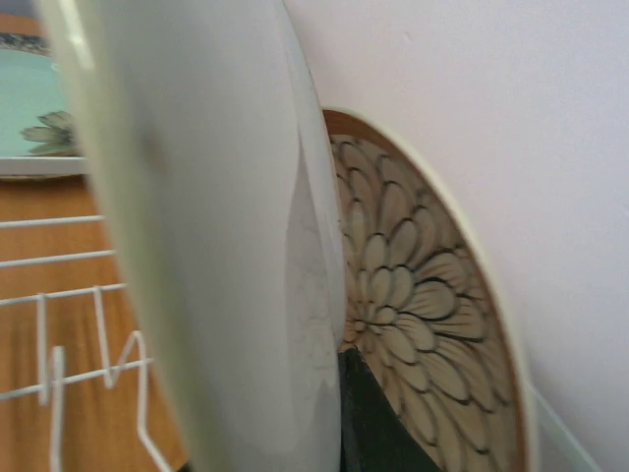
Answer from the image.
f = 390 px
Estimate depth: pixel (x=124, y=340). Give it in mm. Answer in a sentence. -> From where the picture was taken, pixel (x=124, y=340) is about 259 mm away.
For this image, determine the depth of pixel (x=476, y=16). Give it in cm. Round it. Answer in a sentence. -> From where the picture was taken, pixel (x=476, y=16) is about 26 cm away.
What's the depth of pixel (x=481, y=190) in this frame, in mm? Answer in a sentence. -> Pixel (x=481, y=190) has a depth from the camera of 272 mm.
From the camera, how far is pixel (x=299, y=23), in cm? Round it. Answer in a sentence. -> From the lens, pixel (x=299, y=23) is about 46 cm away.
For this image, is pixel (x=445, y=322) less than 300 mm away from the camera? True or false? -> true
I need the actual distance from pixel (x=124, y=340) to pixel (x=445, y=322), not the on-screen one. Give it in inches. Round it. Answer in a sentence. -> In the real scene, pixel (x=124, y=340) and pixel (x=445, y=322) are separated by 8 in, point to point.
